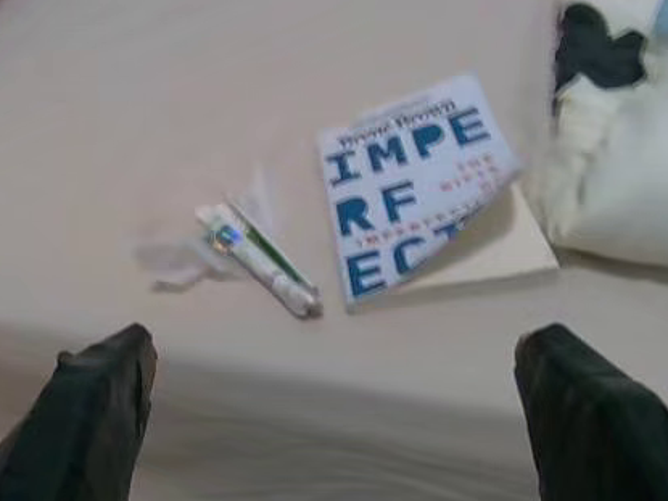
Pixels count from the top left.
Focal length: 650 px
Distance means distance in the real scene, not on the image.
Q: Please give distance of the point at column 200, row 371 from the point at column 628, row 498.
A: 40.2 centimeters
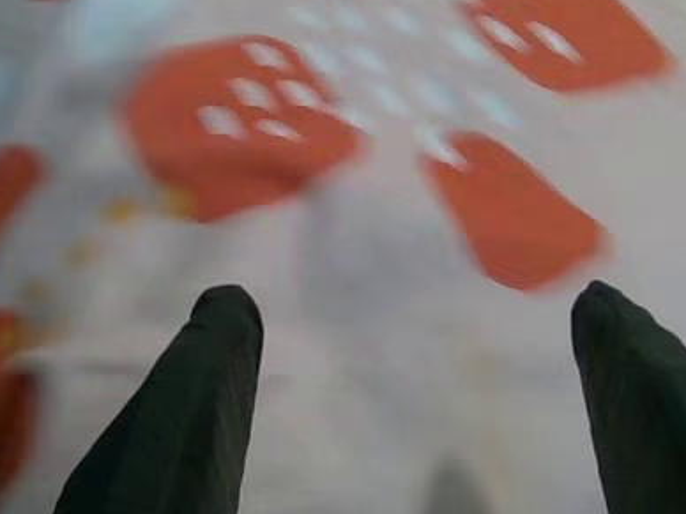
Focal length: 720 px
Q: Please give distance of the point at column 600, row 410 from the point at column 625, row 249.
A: 8.1 centimeters
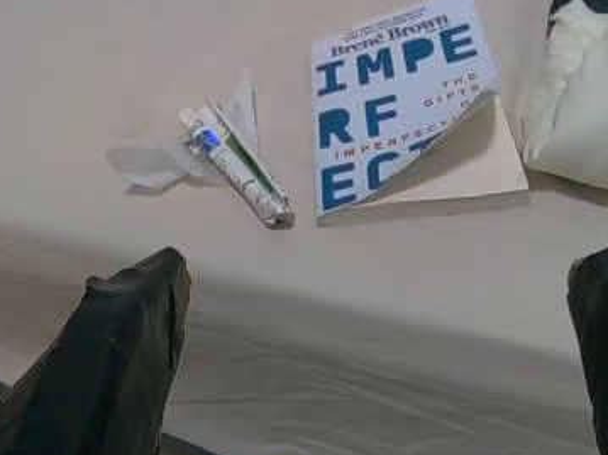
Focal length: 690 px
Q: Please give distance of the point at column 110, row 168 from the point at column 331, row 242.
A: 18.9 centimeters
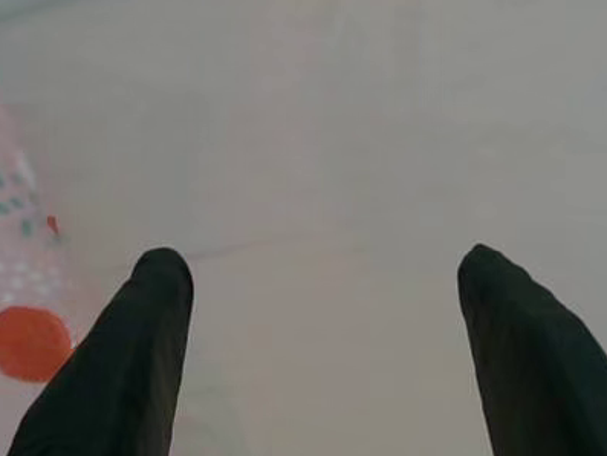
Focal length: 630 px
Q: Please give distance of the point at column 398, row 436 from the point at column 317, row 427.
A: 5.4 centimeters
